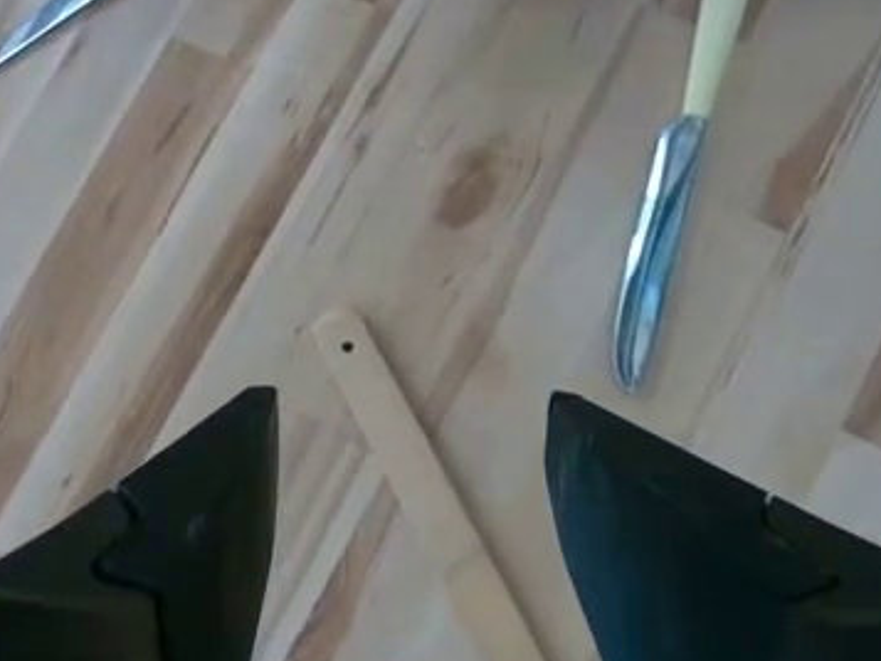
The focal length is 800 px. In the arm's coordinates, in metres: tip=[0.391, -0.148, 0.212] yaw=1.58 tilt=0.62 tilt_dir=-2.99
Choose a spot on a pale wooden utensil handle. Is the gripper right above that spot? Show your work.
Pale wooden utensil handle: at (415, 487)
Going straight down, the gripper lands at: (415, 481)
Gap right in the picture ≈ 0.000 m
Gap up in the picture ≈ -0.002 m
Picture right, in the arm's axes = (cos(yaw), sin(yaw)) = (cos(1.58), sin(1.58)) = (-0.009, 1.000)
Picture up, in the arm's axes = (-sin(yaw), cos(yaw)) = (-1.000, -0.009)
Move = gap right × picture right + gap up × picture up = 0.000 × (-0.009, 1.000) + (-0.002) × (-1.000, -0.009) = (0.002, 0.000) m
New position = tip + move = (0.391, -0.148) + (0.002, 0.000) = (0.393, -0.148) m
Length of the move = √(0.002² + 0.000²) = 0.002 m
Lined up (within 0.02 m)? 0.002 < 0.02, so yes
